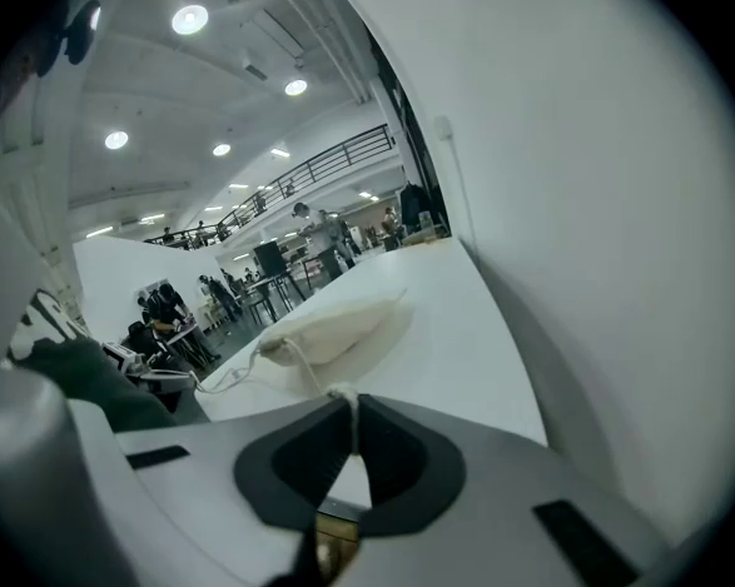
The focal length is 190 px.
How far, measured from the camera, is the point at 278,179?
5956 mm

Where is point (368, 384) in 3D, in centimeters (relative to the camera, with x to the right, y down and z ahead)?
(0.3, 13.0, 25.3)

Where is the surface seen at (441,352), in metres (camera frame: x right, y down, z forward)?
(0.113, 0.089, 0.273)

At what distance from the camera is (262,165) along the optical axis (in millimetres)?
5654

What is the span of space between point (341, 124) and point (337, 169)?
155.4cm

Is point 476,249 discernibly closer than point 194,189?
Yes

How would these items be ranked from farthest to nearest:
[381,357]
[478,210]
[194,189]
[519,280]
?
[194,189], [478,210], [519,280], [381,357]

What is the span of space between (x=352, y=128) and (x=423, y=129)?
20.087ft

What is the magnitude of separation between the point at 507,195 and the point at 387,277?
0.473m

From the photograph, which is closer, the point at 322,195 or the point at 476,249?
the point at 476,249

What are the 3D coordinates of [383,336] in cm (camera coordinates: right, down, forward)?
(3.2, 8.3, 36.0)

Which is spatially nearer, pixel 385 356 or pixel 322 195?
pixel 385 356

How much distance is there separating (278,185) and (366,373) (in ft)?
25.664

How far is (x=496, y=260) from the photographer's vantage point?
1.882 feet

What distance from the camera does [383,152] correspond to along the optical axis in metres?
5.146

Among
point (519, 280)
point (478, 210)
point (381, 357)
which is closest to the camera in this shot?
point (381, 357)

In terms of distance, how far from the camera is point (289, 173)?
589.3 cm

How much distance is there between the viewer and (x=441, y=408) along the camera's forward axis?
0.188 m

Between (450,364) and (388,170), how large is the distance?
6640 mm

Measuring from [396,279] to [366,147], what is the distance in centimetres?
656.1

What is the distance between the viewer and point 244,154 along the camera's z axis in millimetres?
4991

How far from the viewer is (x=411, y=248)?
1.163 metres

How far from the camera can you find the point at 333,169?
5746 mm
